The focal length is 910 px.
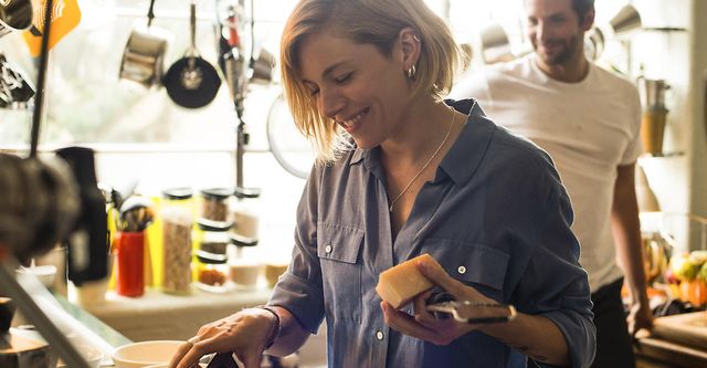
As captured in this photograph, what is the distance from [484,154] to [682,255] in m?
2.49

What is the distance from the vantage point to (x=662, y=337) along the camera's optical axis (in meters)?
3.07

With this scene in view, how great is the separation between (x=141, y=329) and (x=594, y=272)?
1.47m

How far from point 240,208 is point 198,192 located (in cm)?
26

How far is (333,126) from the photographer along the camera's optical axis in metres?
1.67

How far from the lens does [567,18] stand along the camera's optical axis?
2.61 m

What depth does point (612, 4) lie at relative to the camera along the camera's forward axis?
454 centimetres

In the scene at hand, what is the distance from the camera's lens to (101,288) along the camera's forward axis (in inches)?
118

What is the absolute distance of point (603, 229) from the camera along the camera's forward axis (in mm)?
2711

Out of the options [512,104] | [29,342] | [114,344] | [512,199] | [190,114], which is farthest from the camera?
[190,114]

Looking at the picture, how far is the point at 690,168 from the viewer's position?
427 cm

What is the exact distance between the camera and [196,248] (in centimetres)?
336

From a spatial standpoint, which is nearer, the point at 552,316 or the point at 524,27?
the point at 552,316

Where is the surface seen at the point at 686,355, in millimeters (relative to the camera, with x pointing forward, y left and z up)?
(2990, -1091, -561)

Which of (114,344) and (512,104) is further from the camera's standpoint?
(512,104)

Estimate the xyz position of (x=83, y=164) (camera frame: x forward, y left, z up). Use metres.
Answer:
(0.60, 0.18, 0.01)

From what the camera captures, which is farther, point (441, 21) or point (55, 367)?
point (441, 21)

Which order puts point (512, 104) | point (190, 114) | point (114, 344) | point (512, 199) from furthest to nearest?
point (190, 114) > point (512, 104) > point (114, 344) > point (512, 199)

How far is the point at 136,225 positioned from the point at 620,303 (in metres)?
1.56

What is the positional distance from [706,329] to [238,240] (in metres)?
1.64

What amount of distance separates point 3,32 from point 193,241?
5.82ft

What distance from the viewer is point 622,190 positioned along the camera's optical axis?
2.88m

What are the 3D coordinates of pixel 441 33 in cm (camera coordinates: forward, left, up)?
(161, -15, 26)
